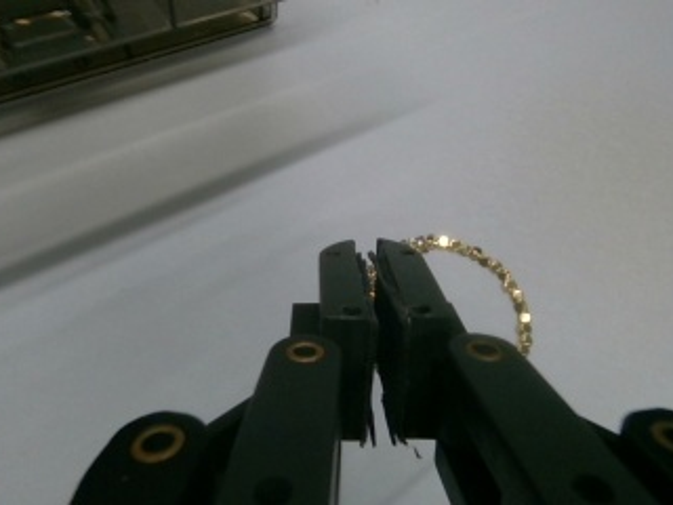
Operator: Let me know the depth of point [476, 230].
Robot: Maybe 20.5 cm.
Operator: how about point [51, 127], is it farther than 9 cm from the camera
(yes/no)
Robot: yes
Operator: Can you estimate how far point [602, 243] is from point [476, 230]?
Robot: About 6.0 cm, straight-line.
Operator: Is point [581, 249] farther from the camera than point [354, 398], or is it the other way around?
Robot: Point [581, 249] sits farther back.
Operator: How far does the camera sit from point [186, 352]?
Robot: Depth: 15.8 cm.
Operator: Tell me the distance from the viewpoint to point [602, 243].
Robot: Depth: 21.3 cm.
